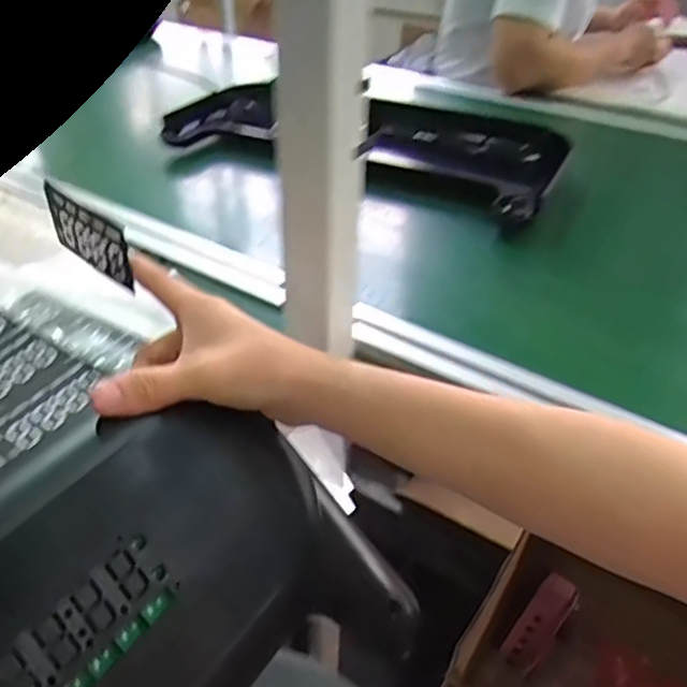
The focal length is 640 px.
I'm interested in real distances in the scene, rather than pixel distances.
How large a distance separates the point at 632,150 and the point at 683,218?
0.535 ft

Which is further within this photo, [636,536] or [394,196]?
[394,196]

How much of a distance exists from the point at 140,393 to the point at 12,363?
18.2 centimetres

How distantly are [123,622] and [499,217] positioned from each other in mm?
519

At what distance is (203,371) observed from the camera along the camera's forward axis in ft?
1.08

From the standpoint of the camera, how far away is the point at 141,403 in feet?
1.05

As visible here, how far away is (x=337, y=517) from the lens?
386mm

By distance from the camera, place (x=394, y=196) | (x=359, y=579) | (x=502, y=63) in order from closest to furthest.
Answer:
(x=359, y=579) → (x=394, y=196) → (x=502, y=63)

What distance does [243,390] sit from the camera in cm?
33.6

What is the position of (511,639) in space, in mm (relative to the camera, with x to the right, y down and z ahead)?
(255, 449, 966)

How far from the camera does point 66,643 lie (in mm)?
274

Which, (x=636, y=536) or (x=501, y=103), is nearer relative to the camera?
(x=636, y=536)

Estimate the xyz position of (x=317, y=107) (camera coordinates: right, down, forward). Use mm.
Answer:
(-15, -132, 357)

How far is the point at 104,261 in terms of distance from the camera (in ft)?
1.33

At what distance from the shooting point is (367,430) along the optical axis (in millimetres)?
347

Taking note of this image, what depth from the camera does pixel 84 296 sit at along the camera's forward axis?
1.662 feet

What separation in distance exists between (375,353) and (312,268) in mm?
106

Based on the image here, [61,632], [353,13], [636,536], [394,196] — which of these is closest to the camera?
[61,632]

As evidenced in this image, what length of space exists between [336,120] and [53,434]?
25.8 cm

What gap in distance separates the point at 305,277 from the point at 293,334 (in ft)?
0.16

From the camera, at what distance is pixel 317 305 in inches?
17.36

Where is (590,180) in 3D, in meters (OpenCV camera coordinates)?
(0.409, -0.269, 1.052)
